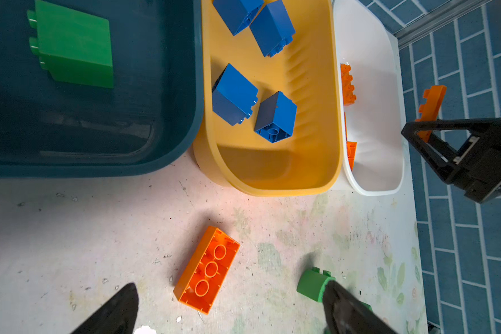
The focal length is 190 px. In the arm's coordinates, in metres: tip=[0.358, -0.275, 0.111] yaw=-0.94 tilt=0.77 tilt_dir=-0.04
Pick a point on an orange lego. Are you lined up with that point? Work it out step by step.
Orange lego: at (196, 289)
Where the gripper would land if it went straight down: (173, 247)
Error right in the image ≈ 0.017 m
Error up in the image ≈ -0.033 m
Image right, in the arm's axes = (cos(yaw), sin(yaw)) = (cos(-0.94), sin(-0.94)) = (0.590, -0.808)
Image up, in the arm's axes = (-sin(yaw), cos(yaw)) = (0.808, 0.590)
Move = error right * image right + error up * image up = 0.017 * (0.590, -0.808) + (-0.033) * (0.808, 0.590) = (-0.017, -0.033) m
Goal = tip + move = (0.358, -0.275) + (-0.017, -0.033) = (0.341, -0.308) m
Distance to move = sqrt((-0.017)^2 + (-0.033)^2) = 0.037 m
Lined up (within 0.02 m)? 0.037 >= 0.02, so no
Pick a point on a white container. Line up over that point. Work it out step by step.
White container: at (362, 39)
Where the gripper would land if it went straight down: (173, 247)
Error right in the image ≈ 0.271 m
Error up in the image ≈ 0.276 m
Image right, in the arm's axes = (cos(yaw), sin(yaw)) = (cos(-0.94), sin(-0.94)) = (0.590, -0.808)
Image up, in the arm's axes = (-sin(yaw), cos(yaw)) = (0.808, 0.590)
Move = error right * image right + error up * image up = 0.271 * (0.590, -0.808) + 0.276 * (0.808, 0.590) = (0.383, -0.056) m
Goal = tip + move = (0.358, -0.275) + (0.383, -0.056) = (0.741, -0.331) m
Distance to move = sqrt(0.383^2 + (-0.056)^2) = 0.387 m
Lined up before moving (within 0.02 m)? 0.387 >= 0.02, so no
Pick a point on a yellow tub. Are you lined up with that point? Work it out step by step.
Yellow tub: at (294, 166)
Where the gripper would land if it went straight down: (173, 247)
Error right in the image ≈ 0.147 m
Error up in the image ≈ 0.081 m
Image right, in the arm's axes = (cos(yaw), sin(yaw)) = (cos(-0.94), sin(-0.94)) = (0.590, -0.808)
Image up, in the arm's axes = (-sin(yaw), cos(yaw)) = (0.808, 0.590)
Move = error right * image right + error up * image up = 0.147 * (0.590, -0.808) + 0.081 * (0.808, 0.590) = (0.152, -0.071) m
Goal = tip + move = (0.358, -0.275) + (0.152, -0.071) = (0.510, -0.346) m
Distance to move = sqrt(0.152^2 + (-0.071)^2) = 0.168 m
Lined up (within 0.02 m)? 0.168 >= 0.02, so no
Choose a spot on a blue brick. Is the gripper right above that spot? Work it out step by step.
Blue brick: at (271, 27)
Where the gripper would land if it went straight down: (173, 247)
Error right in the image ≈ 0.095 m
Error up in the image ≈ 0.225 m
Image right, in the arm's axes = (cos(yaw), sin(yaw)) = (cos(-0.94), sin(-0.94)) = (0.590, -0.808)
Image up, in the arm's axes = (-sin(yaw), cos(yaw)) = (0.808, 0.590)
Move = error right * image right + error up * image up = 0.095 * (0.590, -0.808) + 0.225 * (0.808, 0.590) = (0.238, 0.056) m
Goal = tip + move = (0.358, -0.275) + (0.238, 0.056) = (0.596, -0.219) m
Distance to move = sqrt(0.238^2 + 0.056^2) = 0.244 m
Lined up (within 0.02 m)? 0.244 >= 0.02, so no
